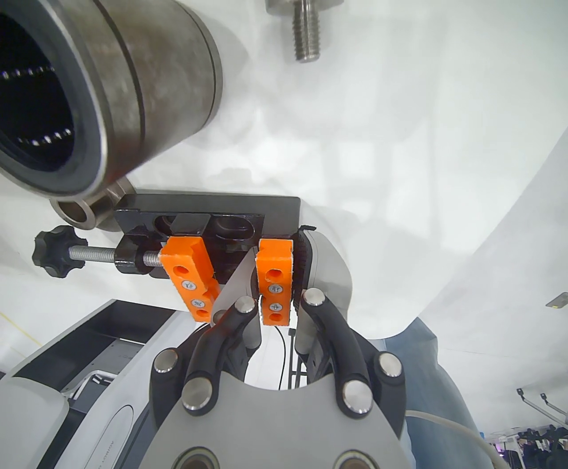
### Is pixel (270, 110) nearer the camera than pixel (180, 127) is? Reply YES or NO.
NO

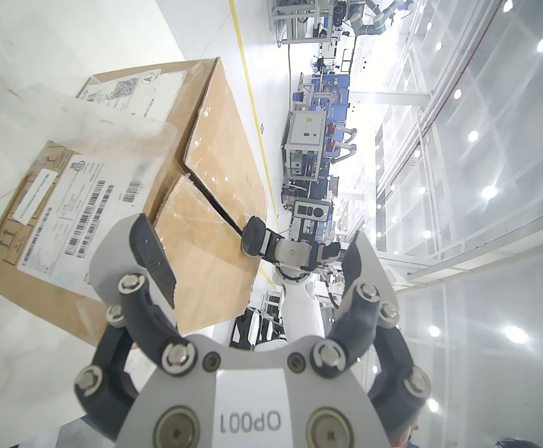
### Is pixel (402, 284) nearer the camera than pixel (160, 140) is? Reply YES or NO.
NO

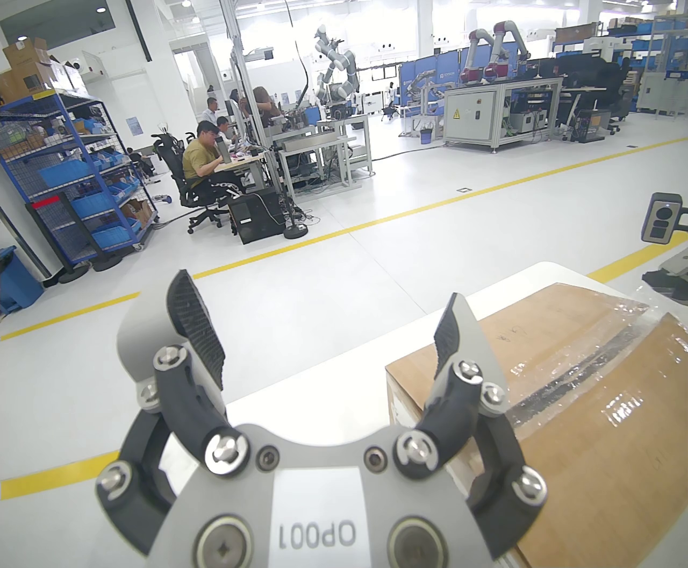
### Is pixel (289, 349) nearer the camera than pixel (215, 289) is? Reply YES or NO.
YES

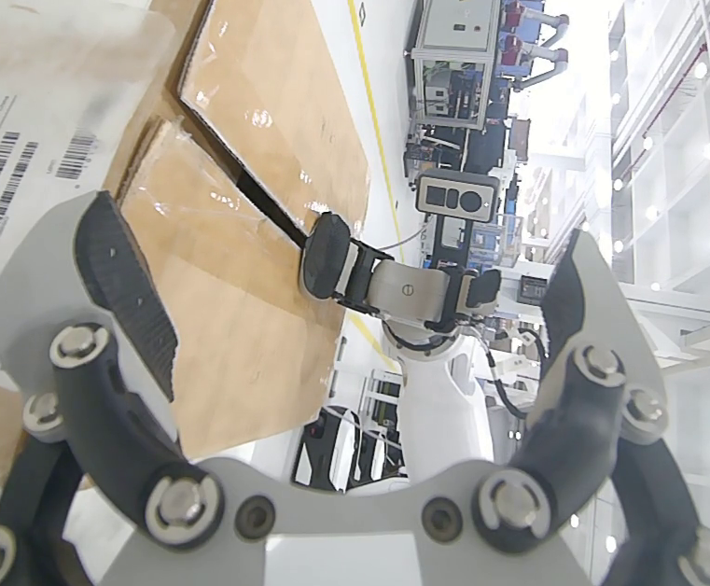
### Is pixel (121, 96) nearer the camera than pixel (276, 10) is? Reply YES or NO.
YES

